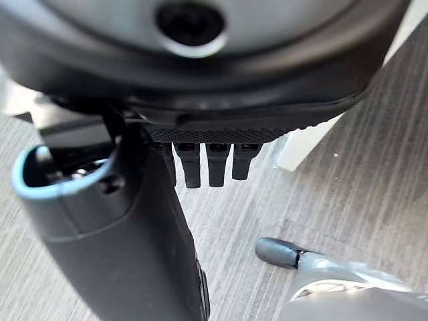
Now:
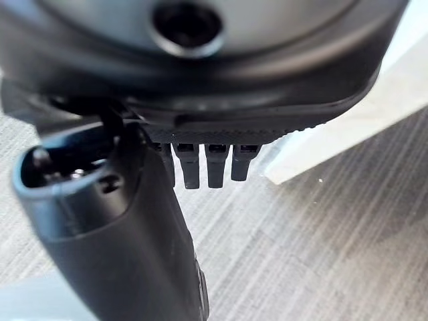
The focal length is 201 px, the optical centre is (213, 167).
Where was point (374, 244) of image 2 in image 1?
[411, 203]
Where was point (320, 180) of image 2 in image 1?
[335, 154]
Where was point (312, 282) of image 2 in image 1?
[354, 258]
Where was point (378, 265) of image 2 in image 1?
[420, 225]
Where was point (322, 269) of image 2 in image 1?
[360, 242]
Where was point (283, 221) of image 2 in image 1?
[308, 204]
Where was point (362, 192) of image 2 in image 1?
[383, 154]
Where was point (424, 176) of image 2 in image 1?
out of view
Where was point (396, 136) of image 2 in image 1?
[404, 87]
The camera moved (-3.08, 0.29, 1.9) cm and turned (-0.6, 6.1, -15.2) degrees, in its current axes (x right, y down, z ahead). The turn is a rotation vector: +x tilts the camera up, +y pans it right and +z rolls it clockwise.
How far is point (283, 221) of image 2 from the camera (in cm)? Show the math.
Same point in image 1: (308, 204)
Lens distortion: small
With the camera's turn undone = (308, 204) rotated by (0.6, -6.1, 15.2) degrees = (271, 220)
Parallax in x = 271 - 283 = -12 px
Pixels from centre = 271 - 213 = 58 px
Depth = (focal length × move right - pixels from centre × move ahead) / parallax = (201 × (-3.08) - 58 × 1.9) / (-12) = (-619.08 - 110.2) / (-12) = -729.28 / (-12) = 60.8 cm
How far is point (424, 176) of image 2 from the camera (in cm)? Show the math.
Same point in image 1: out of view, so can't triangulate
Estimated depth ≈ 61.3 cm
